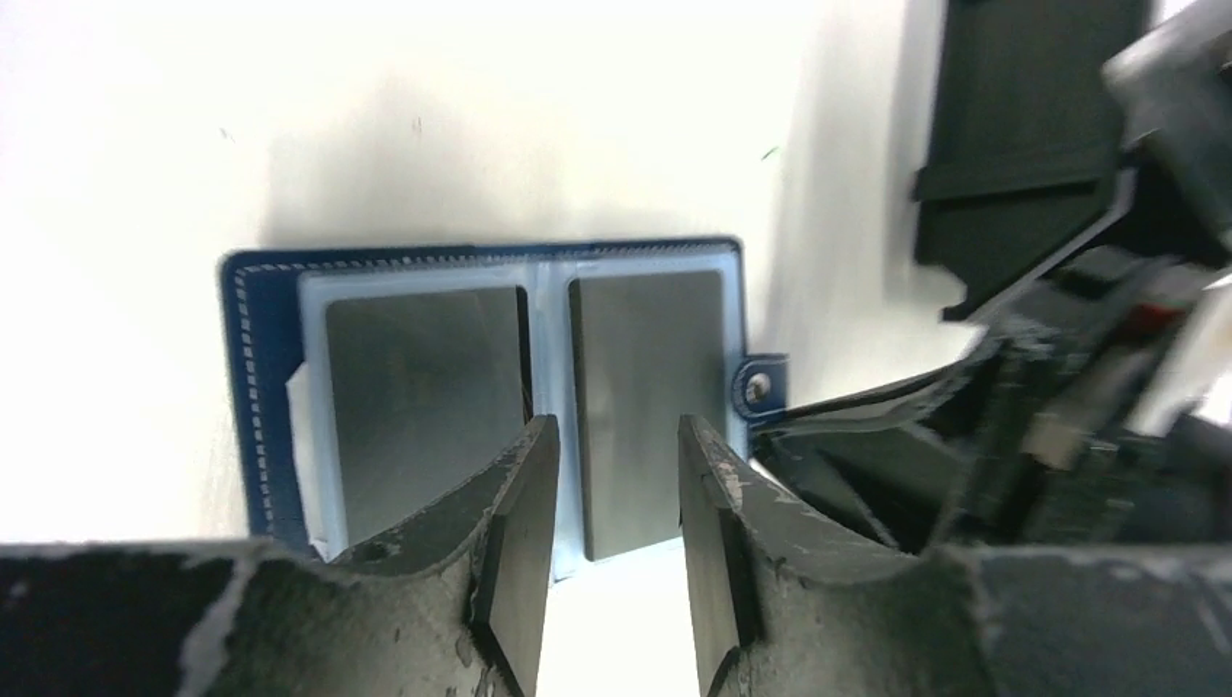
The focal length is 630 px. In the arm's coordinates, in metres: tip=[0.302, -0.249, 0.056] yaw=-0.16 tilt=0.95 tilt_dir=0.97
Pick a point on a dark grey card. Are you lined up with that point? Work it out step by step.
Dark grey card: at (648, 318)
Spot straight below the gripper: (549, 407)
Gap right in the image ≈ 0.030 m
Gap up in the image ≈ 0.025 m
Image right, in the arm's axes = (cos(yaw), sin(yaw)) = (cos(-0.16), sin(-0.16)) = (0.987, -0.159)
Image up, in the arm's axes = (-sin(yaw), cos(yaw)) = (0.159, 0.987)
Move = gap right × image right + gap up × image up = 0.030 × (0.987, -0.159) + 0.025 × (0.159, 0.987) = (0.034, 0.020) m
New position = tip + move = (0.302, -0.249) + (0.034, 0.020) = (0.336, -0.229) m
Distance to move = √(0.034² + 0.020²) = 0.039 m
Lined up (within 0.02 m)? 0.039 ≥ 0.02, so no
